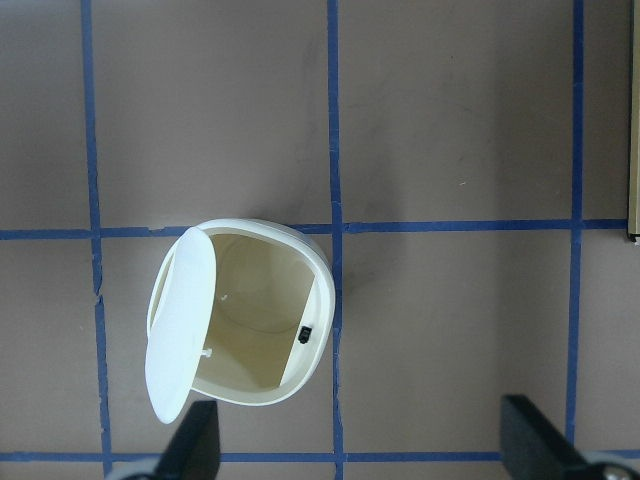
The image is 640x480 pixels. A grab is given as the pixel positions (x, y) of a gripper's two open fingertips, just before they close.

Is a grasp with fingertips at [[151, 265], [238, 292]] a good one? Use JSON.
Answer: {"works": true}

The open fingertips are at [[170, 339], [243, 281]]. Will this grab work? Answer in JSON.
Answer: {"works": false, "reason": "slips"}

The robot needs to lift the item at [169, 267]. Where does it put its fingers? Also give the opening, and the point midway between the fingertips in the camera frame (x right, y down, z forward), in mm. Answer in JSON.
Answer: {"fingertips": [[137, 306], [236, 340]], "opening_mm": 60, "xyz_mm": [-80, 50, 266]}

